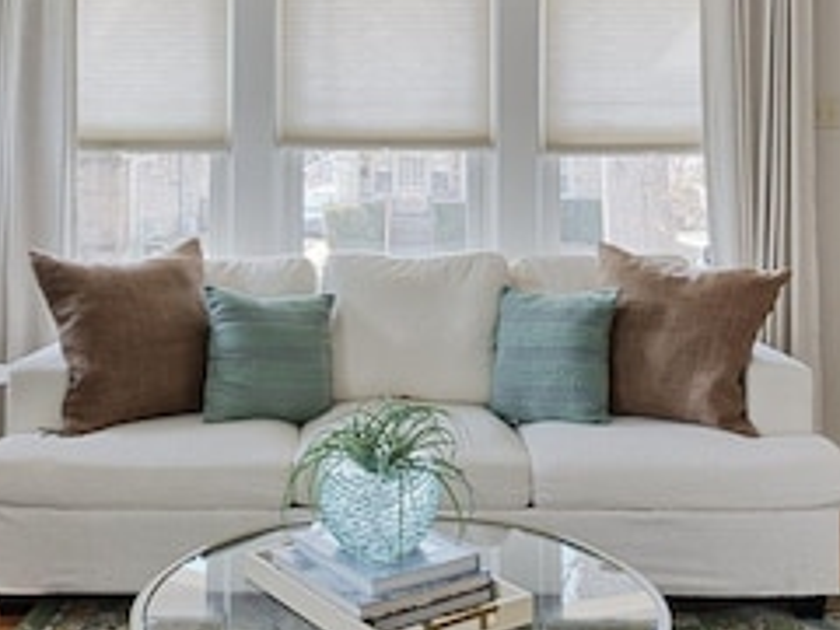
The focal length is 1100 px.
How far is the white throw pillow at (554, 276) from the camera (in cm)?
348.6
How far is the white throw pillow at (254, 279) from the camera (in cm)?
348.0
